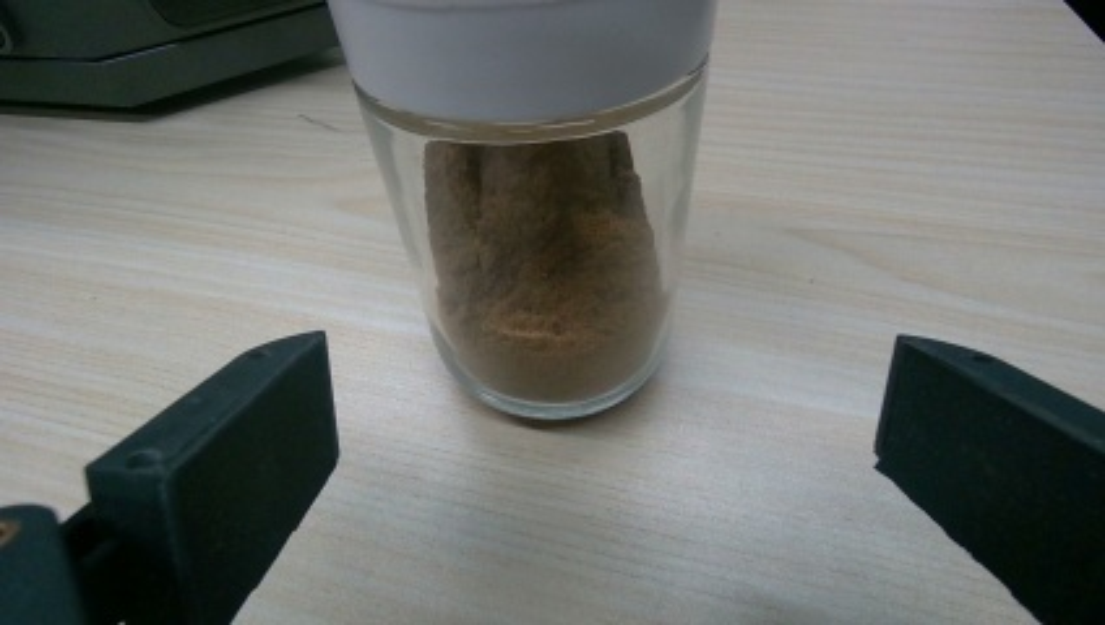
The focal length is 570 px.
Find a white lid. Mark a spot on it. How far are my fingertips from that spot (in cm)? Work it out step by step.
Where the fingertips would meet: pixel (596, 345), depth ≈ 11.2 cm
White lid: pixel (454, 58), depth ≈ 7.1 cm
Ahead = object depth - fingertip depth = 7.1 - 11.2 = -4.1 cm
Right of the fingertips ≈ -2.1 cm
Down from the fingertips ≈ -3.8 cm
Total distance = √(ahead² + right² + down²) = √((-4.1)² + (-2.1)² + (-3.8)²) = 6.0 cm
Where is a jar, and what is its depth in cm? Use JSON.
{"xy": [530, 97], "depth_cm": 7.4}
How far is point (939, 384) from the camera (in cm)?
7.4
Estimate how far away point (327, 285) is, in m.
0.168
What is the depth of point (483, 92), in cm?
7.4
